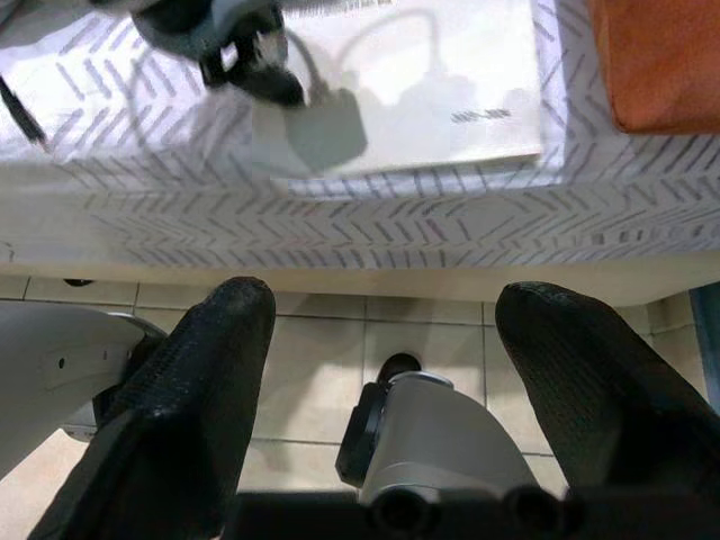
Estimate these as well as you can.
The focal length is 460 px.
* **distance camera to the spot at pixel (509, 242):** 16.8 in.
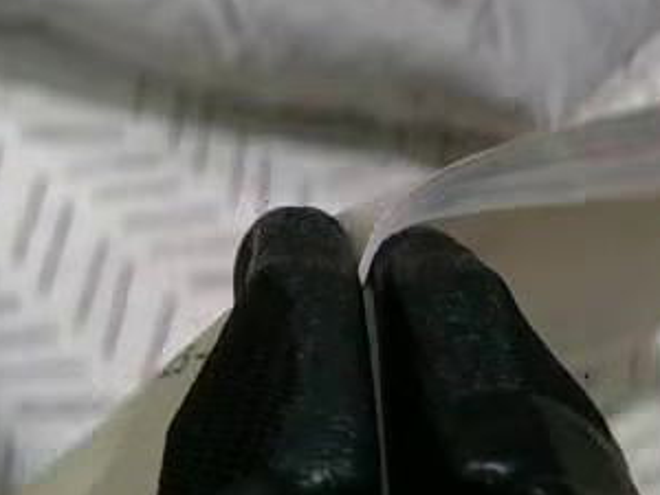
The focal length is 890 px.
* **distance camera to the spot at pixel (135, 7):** 12.1 in.
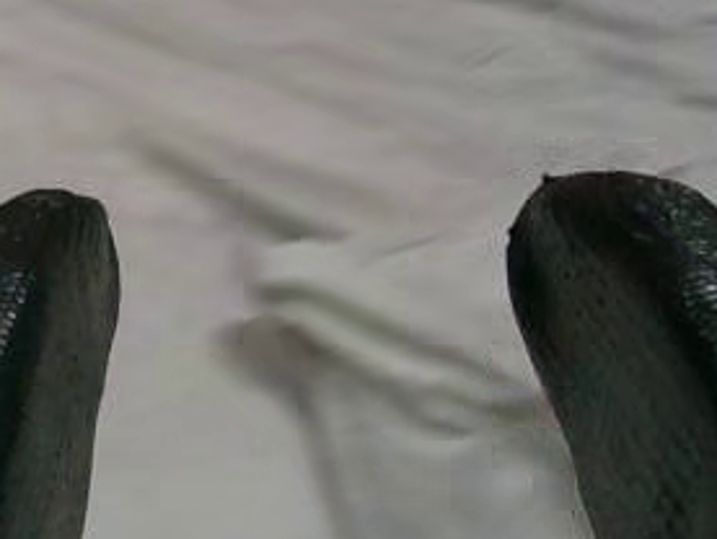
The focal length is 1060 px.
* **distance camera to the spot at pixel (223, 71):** 31.7 in.
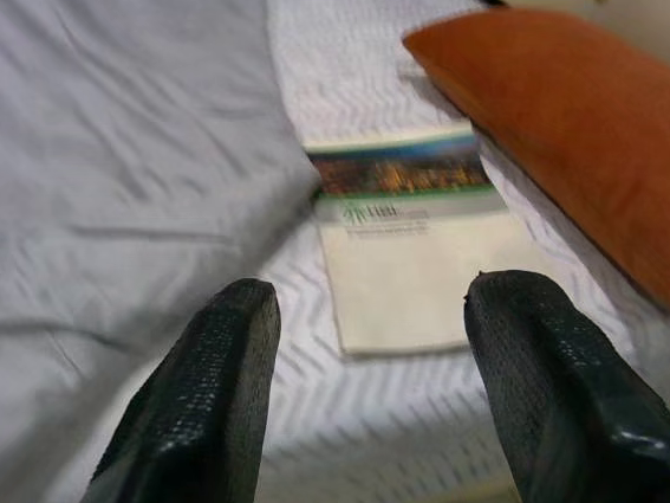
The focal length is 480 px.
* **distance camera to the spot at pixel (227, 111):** 22.0 in.
